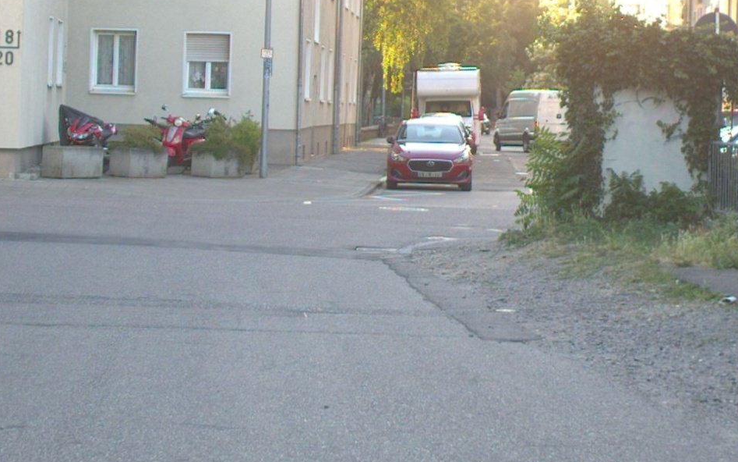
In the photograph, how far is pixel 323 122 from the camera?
66050mm

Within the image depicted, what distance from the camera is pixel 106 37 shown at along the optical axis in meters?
65.5

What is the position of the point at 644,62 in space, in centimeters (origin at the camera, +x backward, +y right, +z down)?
(-3101, 320, -194)

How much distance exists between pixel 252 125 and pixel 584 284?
1207 inches

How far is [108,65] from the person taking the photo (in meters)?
65.6

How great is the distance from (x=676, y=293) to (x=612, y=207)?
8.97m

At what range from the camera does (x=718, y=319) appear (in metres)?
19.7

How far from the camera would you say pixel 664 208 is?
102 feet

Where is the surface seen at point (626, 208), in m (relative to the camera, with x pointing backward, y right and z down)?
(-31.34, 3.02, -0.26)

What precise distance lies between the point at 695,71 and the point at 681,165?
3.73 ft

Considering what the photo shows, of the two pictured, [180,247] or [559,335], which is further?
[180,247]

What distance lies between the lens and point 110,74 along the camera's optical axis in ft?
215

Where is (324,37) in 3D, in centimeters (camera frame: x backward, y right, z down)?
(-6592, -109, -474)

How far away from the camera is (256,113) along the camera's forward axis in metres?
65.4

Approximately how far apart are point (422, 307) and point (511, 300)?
49.5 inches

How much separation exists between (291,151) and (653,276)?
104ft

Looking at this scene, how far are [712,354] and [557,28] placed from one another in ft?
49.5

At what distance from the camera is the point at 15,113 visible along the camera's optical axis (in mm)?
48873

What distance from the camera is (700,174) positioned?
103 ft
